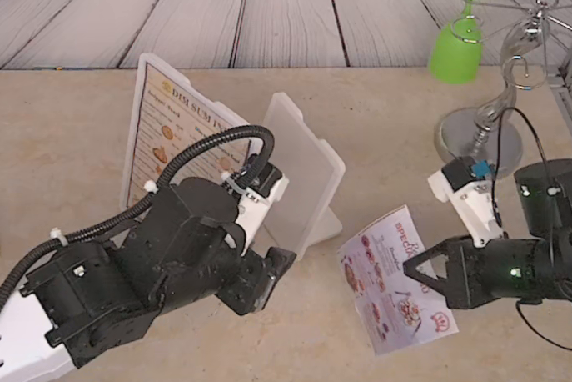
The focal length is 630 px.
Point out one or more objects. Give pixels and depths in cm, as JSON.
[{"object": "green plastic wine glass", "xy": [456, 48], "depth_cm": 102.4}]
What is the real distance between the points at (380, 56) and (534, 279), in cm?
71.8
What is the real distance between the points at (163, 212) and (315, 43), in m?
0.78
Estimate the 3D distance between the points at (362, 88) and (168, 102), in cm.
49.9
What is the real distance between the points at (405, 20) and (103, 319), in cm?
89.9
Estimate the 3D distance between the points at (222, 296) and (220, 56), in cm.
69.3
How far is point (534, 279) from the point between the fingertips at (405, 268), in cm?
15.0
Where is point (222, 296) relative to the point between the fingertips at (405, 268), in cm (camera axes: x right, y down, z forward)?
-20.3, 0.6, -8.7
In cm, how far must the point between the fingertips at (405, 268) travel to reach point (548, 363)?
33.7
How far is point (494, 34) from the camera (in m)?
0.94
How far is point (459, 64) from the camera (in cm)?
104.4
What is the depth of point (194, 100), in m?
0.81
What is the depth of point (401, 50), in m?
1.25
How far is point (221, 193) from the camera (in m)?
0.54
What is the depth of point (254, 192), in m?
0.59
